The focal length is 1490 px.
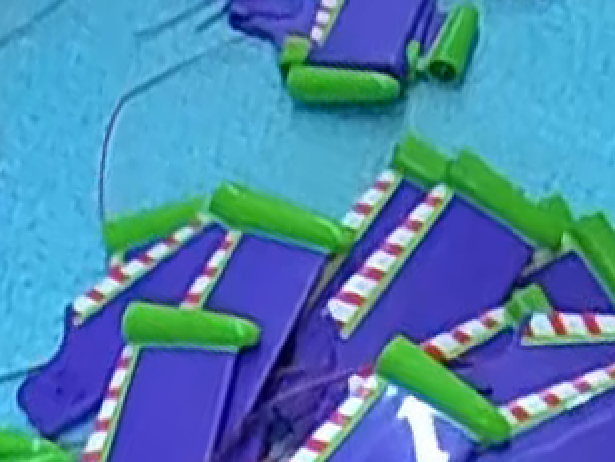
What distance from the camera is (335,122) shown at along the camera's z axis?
1.655 feet

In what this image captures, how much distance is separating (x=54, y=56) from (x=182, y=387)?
183 millimetres

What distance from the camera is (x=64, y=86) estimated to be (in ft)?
1.733

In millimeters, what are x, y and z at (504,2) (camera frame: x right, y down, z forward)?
(72, -84, 548)

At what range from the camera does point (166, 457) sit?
39.2 cm

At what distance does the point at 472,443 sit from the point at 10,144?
8.19 inches

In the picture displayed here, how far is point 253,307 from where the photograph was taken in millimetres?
412

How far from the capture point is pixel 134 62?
533 mm

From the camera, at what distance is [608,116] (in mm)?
503

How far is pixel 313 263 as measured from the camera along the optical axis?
41.2cm

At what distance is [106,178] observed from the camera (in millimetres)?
495

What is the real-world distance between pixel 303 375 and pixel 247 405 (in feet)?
0.063

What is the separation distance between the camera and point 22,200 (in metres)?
0.489

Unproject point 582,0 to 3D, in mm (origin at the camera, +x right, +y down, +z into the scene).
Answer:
(100, -84, 544)

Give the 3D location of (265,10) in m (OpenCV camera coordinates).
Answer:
(-0.015, -0.080, 0.543)
